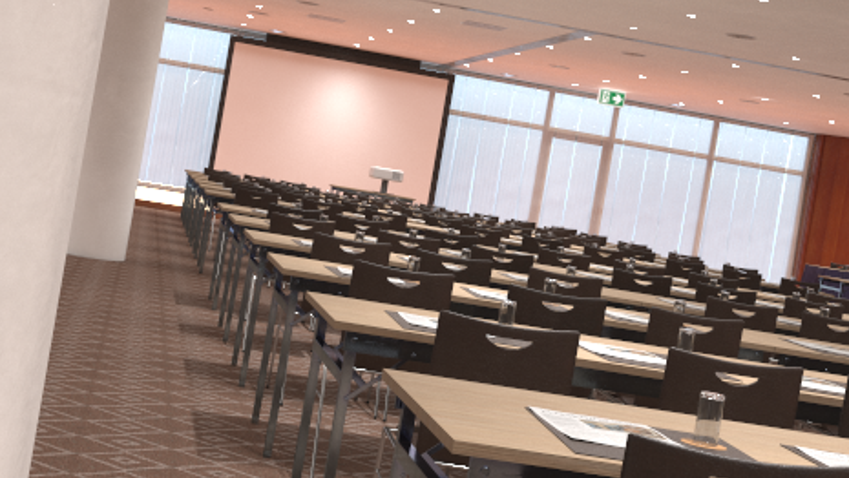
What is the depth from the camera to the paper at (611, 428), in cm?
352.9
